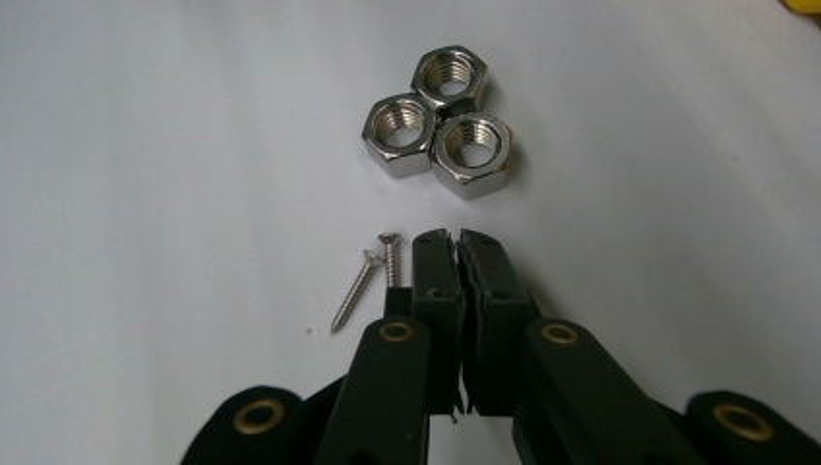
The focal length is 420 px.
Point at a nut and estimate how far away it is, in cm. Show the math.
Pixel: (399, 115)
Opposite edges: (391, 174), (405, 94)
Size in pixels = √((405 − 391)² + (174 − 94)²) = 81 px
Physical size ≈ 2.3 cm
Distance from the camera = focal length × physical size / size in pixels = 420 × 2.3 / 81 = 11.9 cm
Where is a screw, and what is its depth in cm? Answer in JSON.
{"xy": [374, 260], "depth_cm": 11.8}
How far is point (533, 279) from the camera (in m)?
0.112
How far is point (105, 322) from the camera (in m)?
0.126
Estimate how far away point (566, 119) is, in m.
0.127
